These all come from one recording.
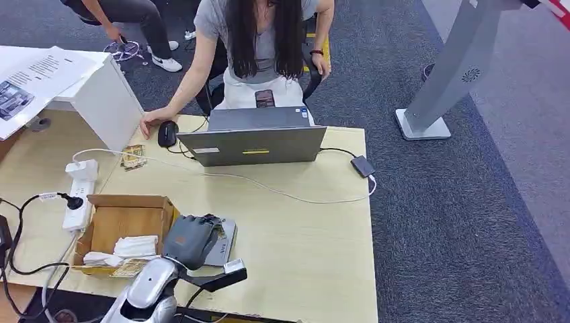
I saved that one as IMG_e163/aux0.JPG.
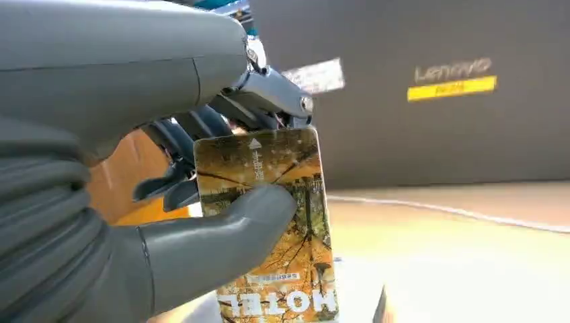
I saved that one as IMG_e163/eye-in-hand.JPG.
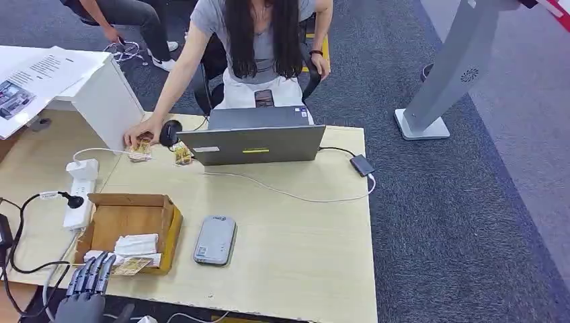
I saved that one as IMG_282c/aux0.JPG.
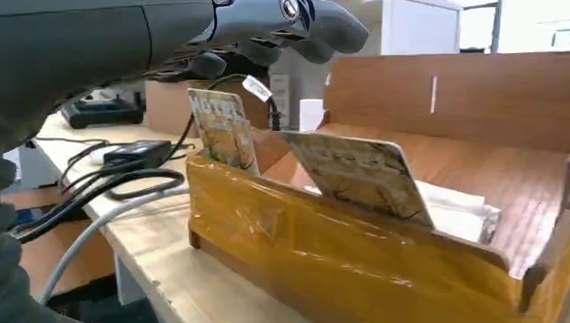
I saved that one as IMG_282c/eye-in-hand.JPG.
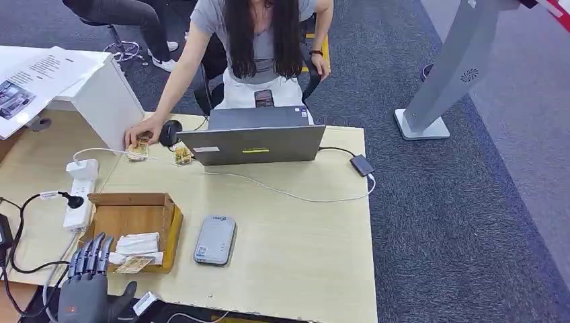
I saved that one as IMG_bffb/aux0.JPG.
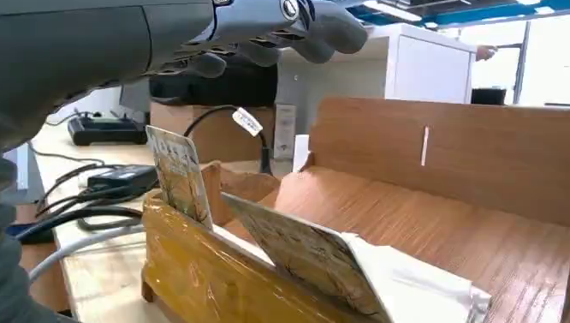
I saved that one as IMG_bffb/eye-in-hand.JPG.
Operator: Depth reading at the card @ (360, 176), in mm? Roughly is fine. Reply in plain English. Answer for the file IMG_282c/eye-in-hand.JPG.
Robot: Close to 154 millimeters.
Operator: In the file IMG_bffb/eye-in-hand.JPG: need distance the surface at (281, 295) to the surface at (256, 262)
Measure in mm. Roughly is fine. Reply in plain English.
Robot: 19 millimeters or so.
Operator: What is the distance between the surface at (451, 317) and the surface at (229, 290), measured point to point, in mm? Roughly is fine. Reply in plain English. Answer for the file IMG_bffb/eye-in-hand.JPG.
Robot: Estimated: 95 millimeters.
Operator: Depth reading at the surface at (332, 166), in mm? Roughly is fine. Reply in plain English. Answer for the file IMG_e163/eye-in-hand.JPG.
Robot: It's about 375 millimeters away.
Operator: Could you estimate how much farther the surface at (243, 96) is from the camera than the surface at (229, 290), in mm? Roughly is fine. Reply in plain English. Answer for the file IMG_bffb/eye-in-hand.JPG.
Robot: By about 619 millimeters.
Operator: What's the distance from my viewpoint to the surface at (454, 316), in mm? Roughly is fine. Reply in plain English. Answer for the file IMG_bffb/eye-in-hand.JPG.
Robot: It's 160 millimeters away.
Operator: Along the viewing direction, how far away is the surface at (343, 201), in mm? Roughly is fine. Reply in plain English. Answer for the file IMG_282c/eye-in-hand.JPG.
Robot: I'd say 178 millimeters.
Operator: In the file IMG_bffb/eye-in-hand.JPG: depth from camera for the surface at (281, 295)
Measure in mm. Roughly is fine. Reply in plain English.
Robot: It's about 147 millimeters away.
